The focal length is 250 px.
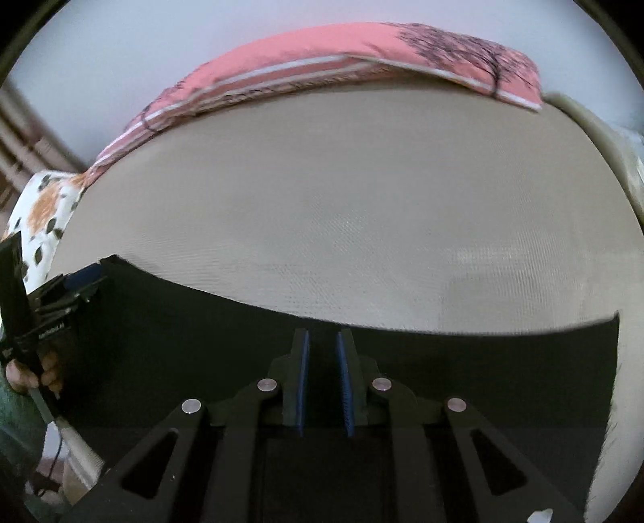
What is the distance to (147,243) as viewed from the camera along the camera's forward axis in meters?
0.230

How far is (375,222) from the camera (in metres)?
0.171

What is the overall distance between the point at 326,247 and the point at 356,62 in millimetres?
285

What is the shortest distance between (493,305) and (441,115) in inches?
8.10

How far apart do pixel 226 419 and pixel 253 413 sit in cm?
1.2

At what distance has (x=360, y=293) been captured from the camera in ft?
0.505

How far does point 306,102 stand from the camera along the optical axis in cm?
26.1

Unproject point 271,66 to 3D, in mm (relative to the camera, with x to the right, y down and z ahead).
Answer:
(-71, -294, 257)

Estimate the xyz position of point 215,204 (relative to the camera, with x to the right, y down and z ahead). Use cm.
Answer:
(-10.2, -6.6, 22.0)

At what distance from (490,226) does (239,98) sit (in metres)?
0.387

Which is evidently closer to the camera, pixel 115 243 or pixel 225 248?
pixel 225 248

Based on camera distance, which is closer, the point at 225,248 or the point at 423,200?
the point at 423,200

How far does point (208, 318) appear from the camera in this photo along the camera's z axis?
157mm

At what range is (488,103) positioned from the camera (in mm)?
202

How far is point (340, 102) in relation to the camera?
245 mm

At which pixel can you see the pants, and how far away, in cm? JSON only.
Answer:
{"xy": [201, 334], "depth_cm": 15.1}

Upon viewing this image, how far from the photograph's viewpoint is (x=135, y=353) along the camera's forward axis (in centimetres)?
14.9

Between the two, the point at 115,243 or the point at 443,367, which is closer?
the point at 443,367

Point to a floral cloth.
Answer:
(44,213)
